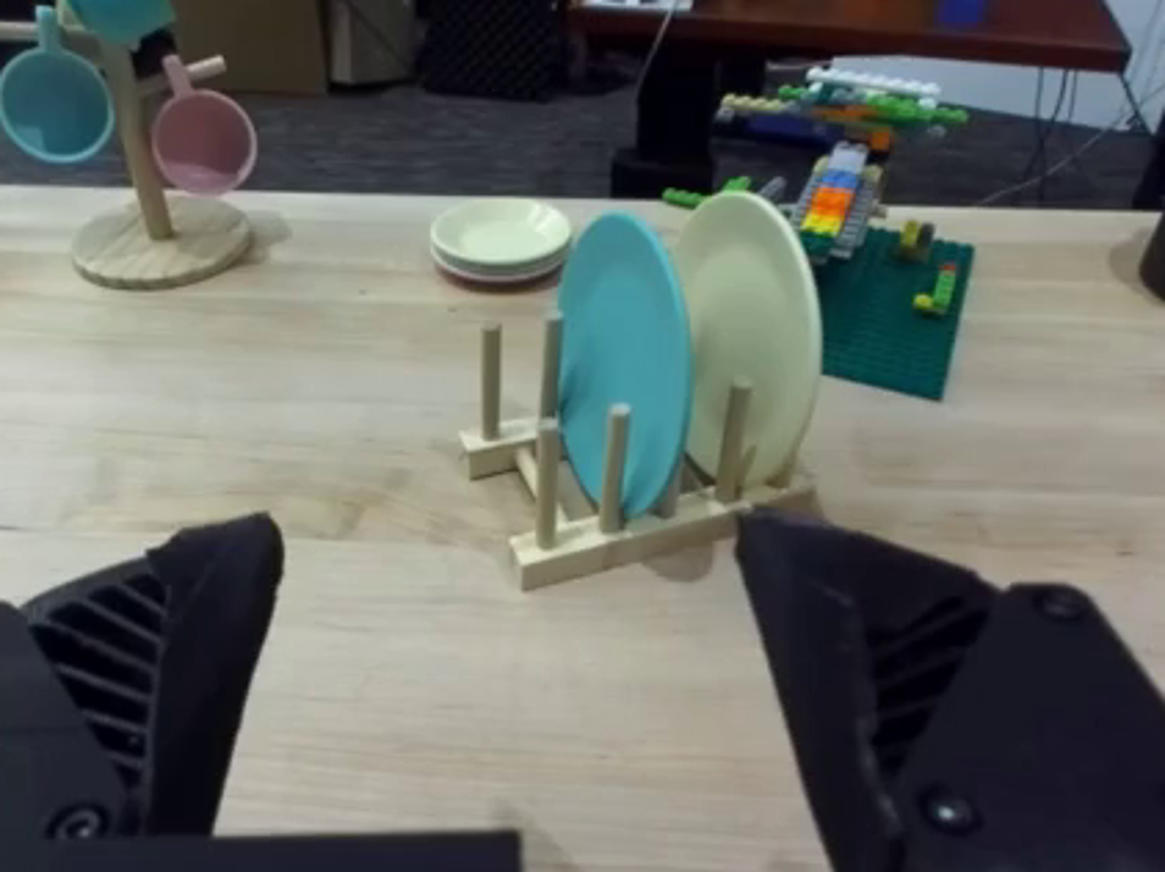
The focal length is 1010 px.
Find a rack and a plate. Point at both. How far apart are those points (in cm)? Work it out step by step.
Rack: pixel (581, 542), depth: about 38.2 cm
Plate: pixel (622, 354), depth: about 37.2 cm
Difference in the image plane: about 7.1 cm
Depth difference = 38.2 - 37.2 = 1.0 cm
Straight-line distance = sqrt(difference in the image plane^2 + depth difference^2) = sqrt(7.1^2 + 1.0^2) = 7.2 cm
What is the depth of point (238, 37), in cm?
273.3
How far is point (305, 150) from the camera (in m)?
2.594
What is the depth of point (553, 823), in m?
0.310
